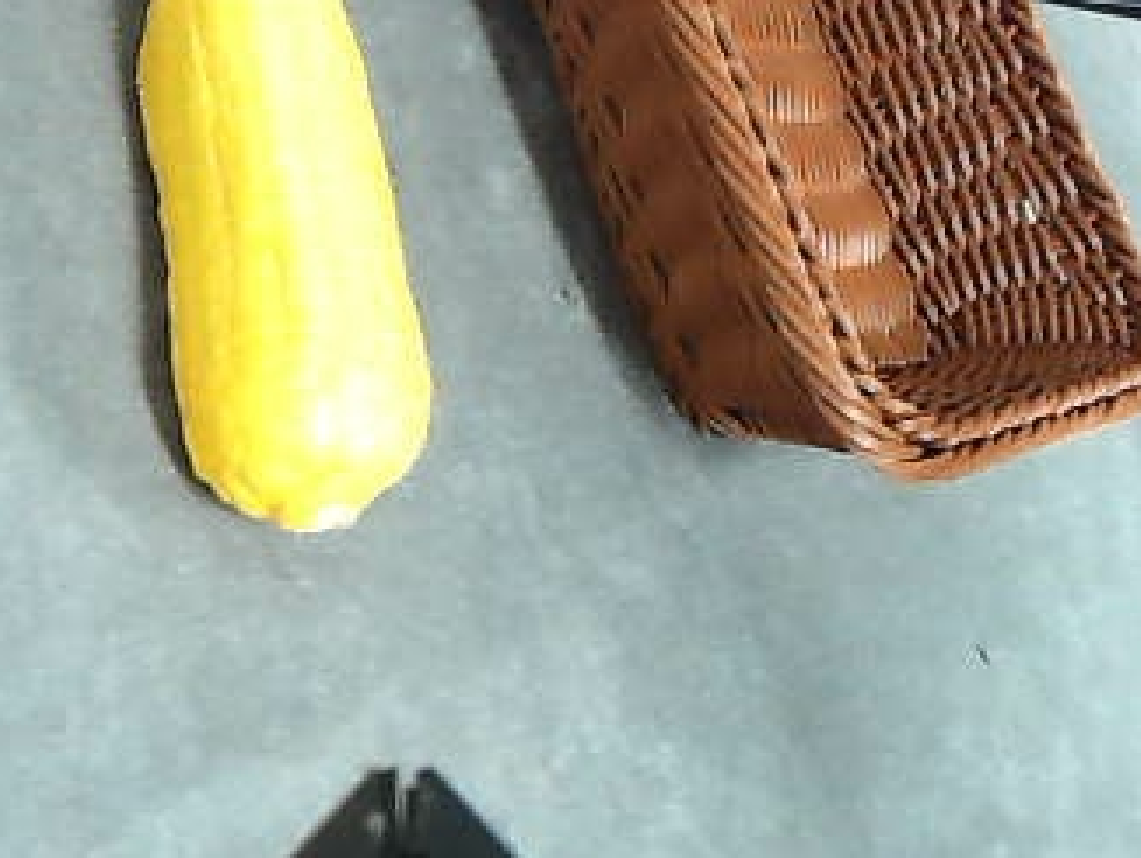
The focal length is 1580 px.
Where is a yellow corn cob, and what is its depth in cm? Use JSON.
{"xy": [299, 362], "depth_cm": 27.3}
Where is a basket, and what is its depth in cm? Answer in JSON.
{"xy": [869, 229], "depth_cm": 48.8}
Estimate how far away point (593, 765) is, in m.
0.341
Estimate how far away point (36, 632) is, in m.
0.262
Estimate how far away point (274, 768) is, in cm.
28.6
